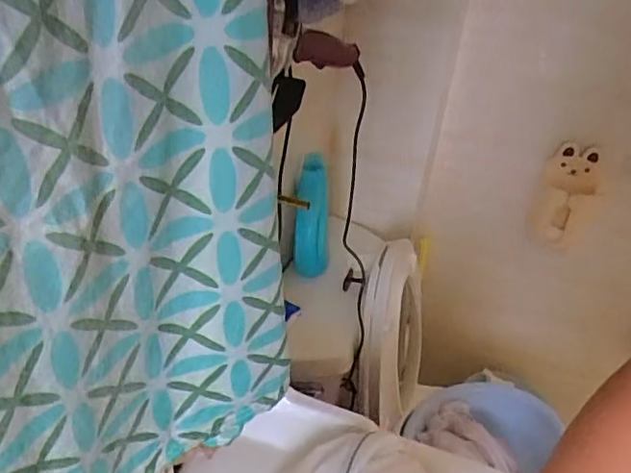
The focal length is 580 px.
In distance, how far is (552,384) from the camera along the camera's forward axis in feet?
4.694

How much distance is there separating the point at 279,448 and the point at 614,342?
3.407 ft

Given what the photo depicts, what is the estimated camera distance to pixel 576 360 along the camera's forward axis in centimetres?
141.2

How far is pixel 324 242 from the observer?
3.853 ft

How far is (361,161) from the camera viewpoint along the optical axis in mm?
1245

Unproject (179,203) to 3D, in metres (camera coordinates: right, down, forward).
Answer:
(-0.070, -0.017, 0.296)

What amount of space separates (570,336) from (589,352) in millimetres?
62

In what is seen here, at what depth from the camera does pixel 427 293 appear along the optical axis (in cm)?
169.1

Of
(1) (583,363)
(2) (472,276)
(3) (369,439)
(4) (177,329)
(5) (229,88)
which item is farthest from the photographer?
(2) (472,276)

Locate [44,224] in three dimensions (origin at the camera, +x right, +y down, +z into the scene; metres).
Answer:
(-0.105, -0.005, 0.224)

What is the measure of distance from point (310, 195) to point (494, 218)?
657mm

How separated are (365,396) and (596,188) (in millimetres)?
736

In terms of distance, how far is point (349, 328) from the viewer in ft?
3.456

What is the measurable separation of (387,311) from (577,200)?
61.2cm

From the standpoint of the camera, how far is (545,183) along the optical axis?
1.372m

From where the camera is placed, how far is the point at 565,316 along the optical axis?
1393 mm

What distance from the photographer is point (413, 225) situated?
145.3cm

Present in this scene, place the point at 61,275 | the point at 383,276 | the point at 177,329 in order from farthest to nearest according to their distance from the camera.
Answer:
the point at 383,276 > the point at 177,329 > the point at 61,275

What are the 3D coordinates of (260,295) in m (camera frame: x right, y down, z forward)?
(-0.034, 0.036, 0.353)

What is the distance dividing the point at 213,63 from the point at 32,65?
0.285ft

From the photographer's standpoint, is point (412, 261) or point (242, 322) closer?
point (242, 322)

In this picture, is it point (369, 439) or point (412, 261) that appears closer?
point (369, 439)
